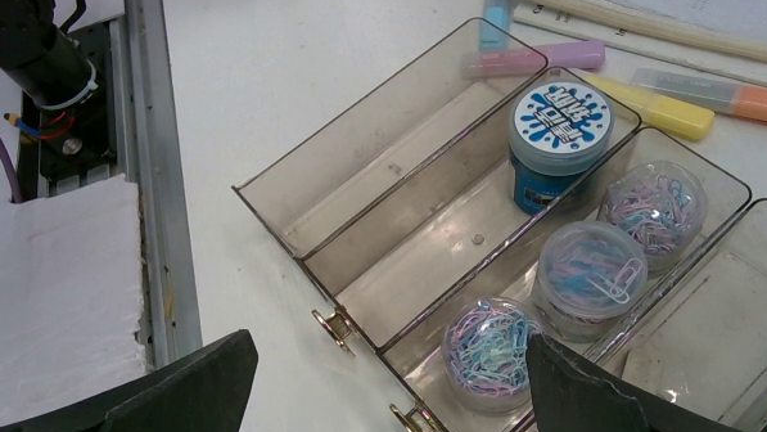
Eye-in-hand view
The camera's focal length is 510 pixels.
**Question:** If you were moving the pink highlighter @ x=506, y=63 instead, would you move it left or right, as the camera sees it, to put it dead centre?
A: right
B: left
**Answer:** B

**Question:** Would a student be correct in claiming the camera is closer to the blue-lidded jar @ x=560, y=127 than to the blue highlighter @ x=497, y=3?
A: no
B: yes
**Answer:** B

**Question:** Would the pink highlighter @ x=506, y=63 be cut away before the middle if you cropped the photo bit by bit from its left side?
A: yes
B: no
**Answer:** B

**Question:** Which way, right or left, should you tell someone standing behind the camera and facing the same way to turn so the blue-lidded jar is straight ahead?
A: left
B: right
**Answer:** B

